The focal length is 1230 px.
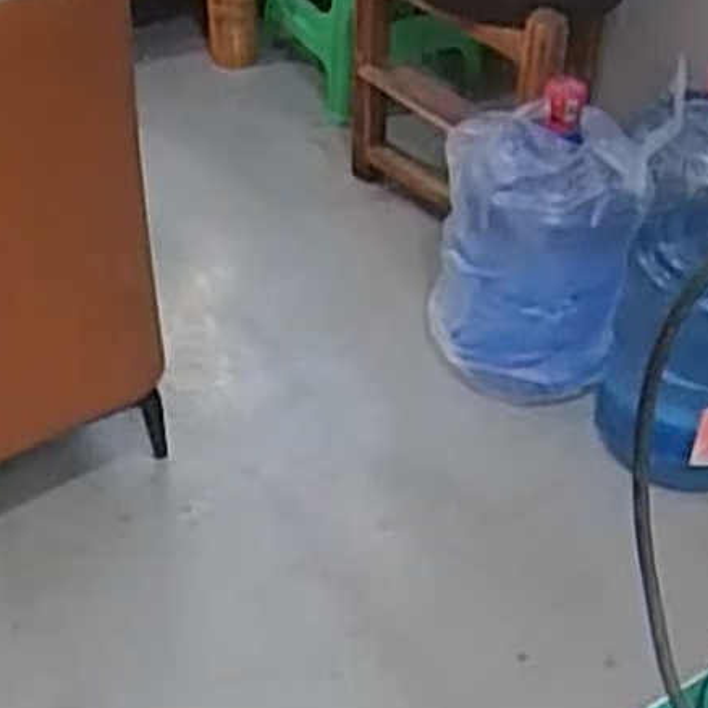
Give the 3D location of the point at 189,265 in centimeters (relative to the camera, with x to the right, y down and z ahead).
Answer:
(-28.0, -15.2, 218.1)

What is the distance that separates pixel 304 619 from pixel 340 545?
5.00 inches

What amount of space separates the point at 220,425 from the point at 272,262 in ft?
1.312

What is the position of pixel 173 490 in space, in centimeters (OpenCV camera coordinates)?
(-25.4, 19.5, 179.9)

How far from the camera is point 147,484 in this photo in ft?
5.912

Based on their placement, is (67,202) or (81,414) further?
(81,414)

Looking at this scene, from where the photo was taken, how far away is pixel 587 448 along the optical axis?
178.7cm

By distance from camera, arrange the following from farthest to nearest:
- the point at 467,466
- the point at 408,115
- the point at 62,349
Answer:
the point at 408,115, the point at 467,466, the point at 62,349

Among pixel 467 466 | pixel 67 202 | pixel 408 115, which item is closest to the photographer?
pixel 67 202

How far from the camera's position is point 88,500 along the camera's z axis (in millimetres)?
1762

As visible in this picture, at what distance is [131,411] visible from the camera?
5.834 feet

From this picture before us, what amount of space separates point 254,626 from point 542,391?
1.895 ft

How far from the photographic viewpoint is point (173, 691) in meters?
1.563

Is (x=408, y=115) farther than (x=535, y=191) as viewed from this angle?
Yes

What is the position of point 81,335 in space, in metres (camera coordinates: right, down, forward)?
(-0.339, -0.023, 1.606)

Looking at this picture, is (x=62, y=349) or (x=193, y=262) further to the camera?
(x=193, y=262)

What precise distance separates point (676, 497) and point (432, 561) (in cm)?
37.3

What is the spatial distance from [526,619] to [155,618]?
18.95 inches

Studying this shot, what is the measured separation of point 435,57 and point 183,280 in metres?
0.675

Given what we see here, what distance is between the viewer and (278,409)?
6.287 ft

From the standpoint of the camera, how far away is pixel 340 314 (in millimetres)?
2035

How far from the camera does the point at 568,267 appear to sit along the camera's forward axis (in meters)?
1.716

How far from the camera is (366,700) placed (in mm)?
1519
